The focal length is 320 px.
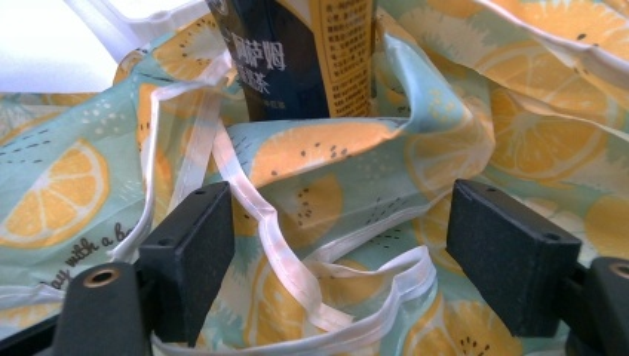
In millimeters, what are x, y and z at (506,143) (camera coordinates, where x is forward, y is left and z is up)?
(141, -85, 15)

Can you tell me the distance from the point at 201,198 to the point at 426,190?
70mm

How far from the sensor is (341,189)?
10.7 cm

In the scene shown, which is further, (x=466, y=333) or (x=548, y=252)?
(x=466, y=333)

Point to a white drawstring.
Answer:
(275, 245)

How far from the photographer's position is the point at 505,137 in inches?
5.52

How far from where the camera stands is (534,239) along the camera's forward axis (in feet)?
0.21

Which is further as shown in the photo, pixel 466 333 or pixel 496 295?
pixel 466 333

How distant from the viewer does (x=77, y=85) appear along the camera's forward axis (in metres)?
0.27

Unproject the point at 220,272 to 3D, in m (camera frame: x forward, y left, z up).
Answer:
(0.079, 0.023, -0.023)

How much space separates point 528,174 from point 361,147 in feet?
0.30

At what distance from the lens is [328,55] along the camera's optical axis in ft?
0.31

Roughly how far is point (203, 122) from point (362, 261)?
0.253 feet

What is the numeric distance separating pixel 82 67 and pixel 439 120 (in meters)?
0.32

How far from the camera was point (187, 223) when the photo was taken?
0.07 metres

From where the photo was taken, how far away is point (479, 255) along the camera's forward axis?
0.265 ft

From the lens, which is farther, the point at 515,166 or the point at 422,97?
the point at 515,166

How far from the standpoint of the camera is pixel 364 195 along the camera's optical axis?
110 millimetres
